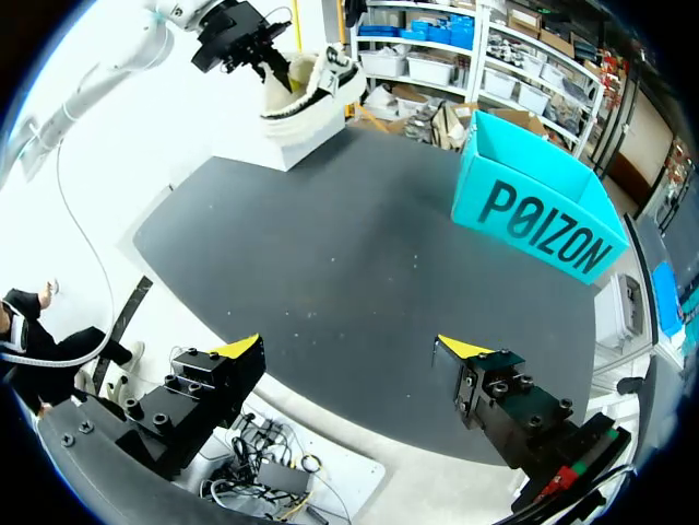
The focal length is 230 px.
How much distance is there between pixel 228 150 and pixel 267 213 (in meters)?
0.336

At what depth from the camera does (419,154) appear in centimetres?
56.1

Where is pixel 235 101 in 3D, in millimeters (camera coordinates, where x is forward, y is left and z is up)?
(447, 306, 420)

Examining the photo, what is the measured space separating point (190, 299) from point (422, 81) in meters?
2.260

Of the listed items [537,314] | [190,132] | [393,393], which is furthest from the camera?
[190,132]

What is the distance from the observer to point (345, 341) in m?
0.306

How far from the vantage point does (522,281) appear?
33.8 cm

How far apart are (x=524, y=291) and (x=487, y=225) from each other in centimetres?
14.3

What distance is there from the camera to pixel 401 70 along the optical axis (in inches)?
63.57

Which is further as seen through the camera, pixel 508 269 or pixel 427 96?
pixel 427 96

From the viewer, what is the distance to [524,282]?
336 mm

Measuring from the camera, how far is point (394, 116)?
210.5 centimetres

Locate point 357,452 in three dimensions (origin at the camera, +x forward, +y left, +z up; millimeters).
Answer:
(709, -27, -793)

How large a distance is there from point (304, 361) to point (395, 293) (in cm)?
16.7

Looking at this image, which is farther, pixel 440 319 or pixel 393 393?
pixel 440 319

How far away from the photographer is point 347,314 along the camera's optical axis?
32.7 centimetres

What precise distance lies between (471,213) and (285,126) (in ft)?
1.132

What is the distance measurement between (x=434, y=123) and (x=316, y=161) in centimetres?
140.9

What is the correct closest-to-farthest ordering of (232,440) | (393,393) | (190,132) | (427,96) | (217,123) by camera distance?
(393,393) < (217,123) < (232,440) < (190,132) < (427,96)

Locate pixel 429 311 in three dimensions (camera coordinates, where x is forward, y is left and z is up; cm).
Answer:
(32.4, -11.7, -7.6)

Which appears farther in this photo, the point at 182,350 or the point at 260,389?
the point at 182,350

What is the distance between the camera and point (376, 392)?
0.871ft

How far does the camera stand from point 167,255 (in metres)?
0.410
